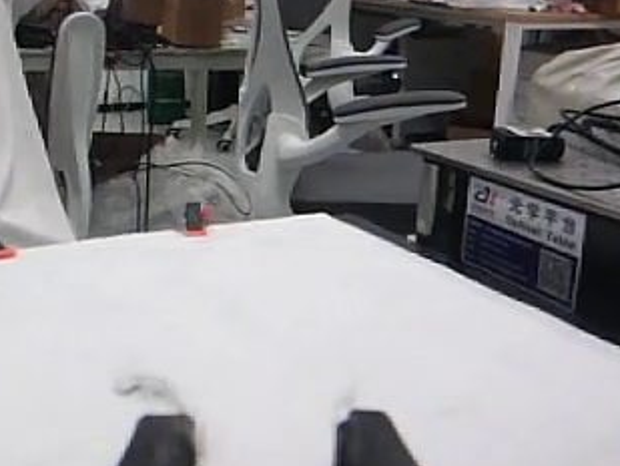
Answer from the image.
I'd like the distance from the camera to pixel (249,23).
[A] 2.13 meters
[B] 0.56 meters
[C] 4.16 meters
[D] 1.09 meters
[A]
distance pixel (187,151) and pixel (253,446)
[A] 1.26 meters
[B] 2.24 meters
[B]
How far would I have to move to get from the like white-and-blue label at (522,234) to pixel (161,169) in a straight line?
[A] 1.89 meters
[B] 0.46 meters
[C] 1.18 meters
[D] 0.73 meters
[A]
